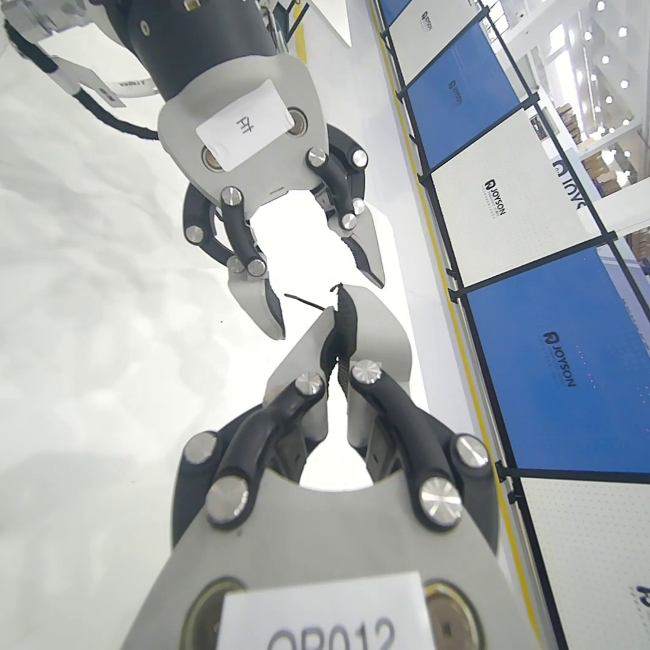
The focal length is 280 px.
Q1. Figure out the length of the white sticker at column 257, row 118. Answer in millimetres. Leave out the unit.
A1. 38

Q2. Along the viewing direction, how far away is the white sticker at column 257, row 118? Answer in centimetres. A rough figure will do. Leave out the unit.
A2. 12

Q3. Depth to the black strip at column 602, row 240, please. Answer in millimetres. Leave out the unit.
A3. 1869

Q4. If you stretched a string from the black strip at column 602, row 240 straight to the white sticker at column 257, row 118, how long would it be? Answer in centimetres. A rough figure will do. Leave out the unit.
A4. 253

